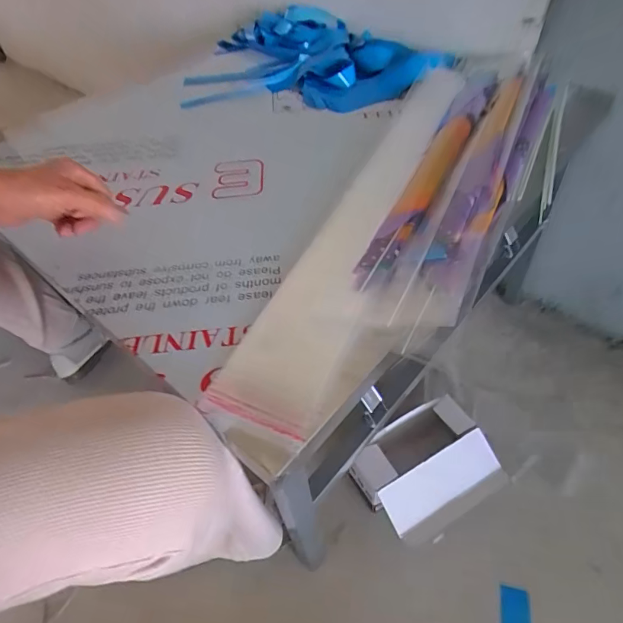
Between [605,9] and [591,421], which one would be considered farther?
[591,421]

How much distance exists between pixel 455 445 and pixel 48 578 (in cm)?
58.5

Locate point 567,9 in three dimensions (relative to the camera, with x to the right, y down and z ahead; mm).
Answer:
(361, -426, 603)

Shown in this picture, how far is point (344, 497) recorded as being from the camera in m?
0.727

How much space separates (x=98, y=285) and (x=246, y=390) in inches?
8.81

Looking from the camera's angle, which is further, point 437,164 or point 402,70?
point 402,70

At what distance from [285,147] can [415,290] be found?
0.518m

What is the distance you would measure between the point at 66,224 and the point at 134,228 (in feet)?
2.409

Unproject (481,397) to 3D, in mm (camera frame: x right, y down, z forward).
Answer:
(339, 171, 856)

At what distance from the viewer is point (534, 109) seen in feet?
1.927

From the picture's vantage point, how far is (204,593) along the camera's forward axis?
24.94 inches

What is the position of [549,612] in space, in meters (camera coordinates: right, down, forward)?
(0.356, 0.450, 0.641)

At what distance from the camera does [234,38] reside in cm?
101.6

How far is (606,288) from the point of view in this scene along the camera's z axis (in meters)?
0.910

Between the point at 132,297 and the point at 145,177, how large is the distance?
24.4 centimetres

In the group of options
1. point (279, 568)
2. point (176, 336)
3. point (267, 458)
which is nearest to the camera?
point (267, 458)

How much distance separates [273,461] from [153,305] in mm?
219

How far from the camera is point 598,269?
908mm

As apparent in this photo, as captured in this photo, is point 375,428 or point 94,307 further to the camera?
point 375,428

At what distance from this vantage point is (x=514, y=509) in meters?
0.727

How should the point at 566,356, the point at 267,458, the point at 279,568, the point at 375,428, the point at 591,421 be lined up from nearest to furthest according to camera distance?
1. the point at 267,458
2. the point at 375,428
3. the point at 279,568
4. the point at 591,421
5. the point at 566,356

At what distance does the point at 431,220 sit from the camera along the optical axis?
0.466m

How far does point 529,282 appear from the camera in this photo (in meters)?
1.019
